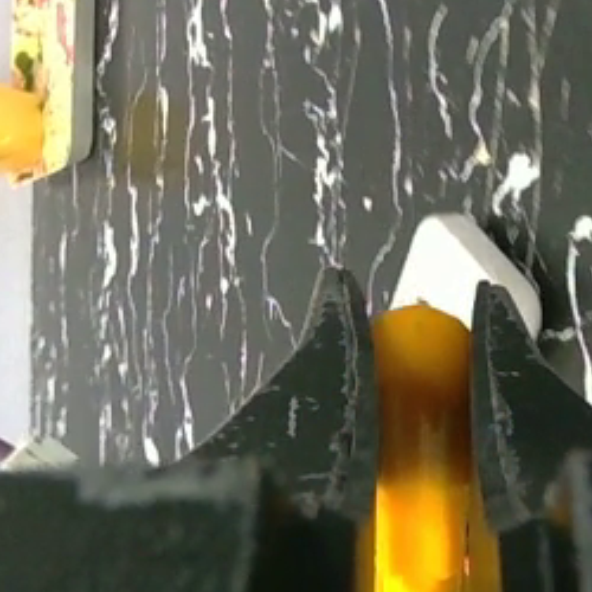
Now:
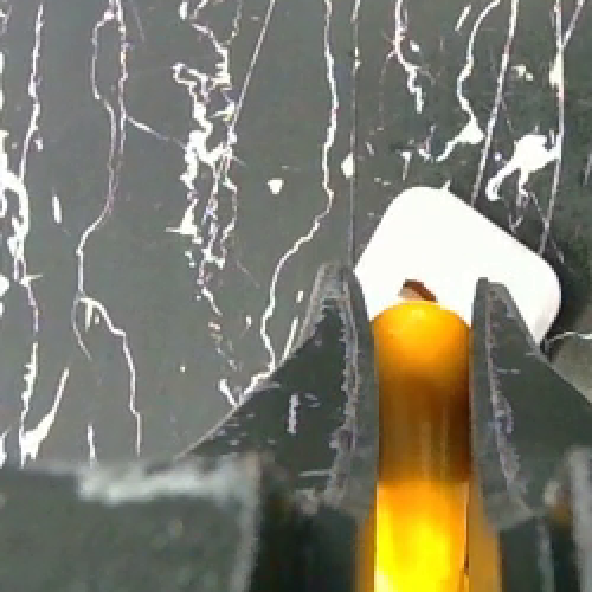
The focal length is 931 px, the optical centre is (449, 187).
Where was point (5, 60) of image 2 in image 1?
[215, 103]
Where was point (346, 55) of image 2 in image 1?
[403, 89]
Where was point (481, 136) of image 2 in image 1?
[488, 157]
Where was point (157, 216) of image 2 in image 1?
[303, 230]
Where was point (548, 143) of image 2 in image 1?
[530, 162]
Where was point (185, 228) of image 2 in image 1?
[318, 240]
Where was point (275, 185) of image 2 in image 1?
[367, 203]
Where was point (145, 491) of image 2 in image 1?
on the gripper
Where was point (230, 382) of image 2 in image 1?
hidden
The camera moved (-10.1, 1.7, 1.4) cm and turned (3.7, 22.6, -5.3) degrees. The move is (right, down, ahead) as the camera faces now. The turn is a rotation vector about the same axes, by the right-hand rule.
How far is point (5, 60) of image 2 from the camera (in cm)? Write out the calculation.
Match in image 1: (215, 103)
Lens distortion: small
Corrected for the turn = (215, 103) rotated by (-3.7, -22.6, 5.3) degrees = (-233, 108)
Disparity in x = -233 - 5 = -238 px
Pixels from centre = -233 - 449 = -682 px
Depth = (focal length · move right - pixels from centre · move ahead) / disparity = (931 · (-10.1) - (-682) · 1.4) / (-238) = (-9403.1 - (-954.8)) / (-238) = -8448.3 / (-238) = 35.5 cm
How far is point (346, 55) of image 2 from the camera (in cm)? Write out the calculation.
Match in image 1: (403, 89)
Lens distortion: small
Corrected for the turn = (403, 89) rotated by (-3.7, -22.6, 5.3) degrees = (16, 121)
Disparity in x = 16 - 346 = -330 px
Pixels from centre = 16 - 449 = -433 px
Depth = (focal length · move right - pixels from centre · move ahead) / disparity = (931 · (-10.1) - (-433) · 1.4) / (-330) = (-9403.1 - (-606.2)) / (-330) = -8796.9 / (-330) = 26.7 cm
